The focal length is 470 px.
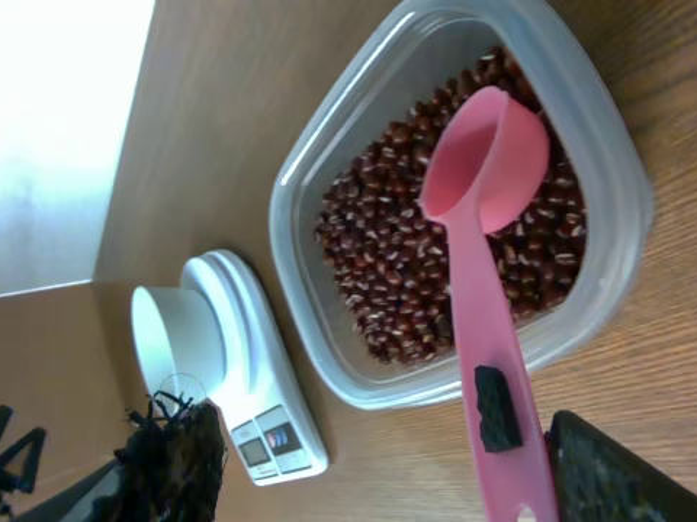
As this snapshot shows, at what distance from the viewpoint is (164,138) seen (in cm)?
58.4

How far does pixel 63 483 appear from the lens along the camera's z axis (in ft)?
3.311

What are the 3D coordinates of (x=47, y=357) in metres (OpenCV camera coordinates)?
(-0.657, 0.212, 1.084)

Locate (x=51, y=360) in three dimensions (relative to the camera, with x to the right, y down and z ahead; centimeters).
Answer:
(-64.9, 21.9, 108.7)

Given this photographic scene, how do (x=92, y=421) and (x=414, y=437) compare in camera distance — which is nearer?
(x=414, y=437)

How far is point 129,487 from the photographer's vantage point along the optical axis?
0.217ft

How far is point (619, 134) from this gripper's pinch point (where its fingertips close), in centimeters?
8.7

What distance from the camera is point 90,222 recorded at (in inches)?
37.02

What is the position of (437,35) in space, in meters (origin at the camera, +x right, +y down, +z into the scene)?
(0.029, -0.072, 0.148)

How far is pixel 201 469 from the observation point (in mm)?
87

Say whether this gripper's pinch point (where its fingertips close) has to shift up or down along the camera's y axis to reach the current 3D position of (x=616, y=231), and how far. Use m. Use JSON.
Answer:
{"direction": "up", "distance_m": 0.042}

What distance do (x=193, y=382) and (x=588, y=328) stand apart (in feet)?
1.125

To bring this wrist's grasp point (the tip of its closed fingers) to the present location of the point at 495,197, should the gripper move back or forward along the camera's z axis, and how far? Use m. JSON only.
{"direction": "forward", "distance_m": 0.052}

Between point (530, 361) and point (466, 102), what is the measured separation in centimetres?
9.4

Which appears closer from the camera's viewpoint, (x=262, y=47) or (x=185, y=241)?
(x=262, y=47)

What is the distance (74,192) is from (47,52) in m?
0.315

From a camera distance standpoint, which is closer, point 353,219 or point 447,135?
point 447,135

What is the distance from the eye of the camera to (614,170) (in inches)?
4.14

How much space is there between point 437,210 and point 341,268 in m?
0.070

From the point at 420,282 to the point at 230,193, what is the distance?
0.303m

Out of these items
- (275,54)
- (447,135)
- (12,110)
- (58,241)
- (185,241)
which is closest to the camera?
(447,135)

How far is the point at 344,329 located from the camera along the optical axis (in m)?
0.226

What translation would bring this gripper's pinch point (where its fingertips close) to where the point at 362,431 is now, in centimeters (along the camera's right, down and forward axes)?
(0.3, 8.7, 24.2)

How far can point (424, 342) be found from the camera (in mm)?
193

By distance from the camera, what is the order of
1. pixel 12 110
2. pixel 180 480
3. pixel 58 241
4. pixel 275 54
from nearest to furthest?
pixel 180 480 < pixel 275 54 < pixel 12 110 < pixel 58 241

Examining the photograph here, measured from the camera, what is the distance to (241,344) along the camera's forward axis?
39.5cm

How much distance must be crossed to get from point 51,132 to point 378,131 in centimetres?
65.7
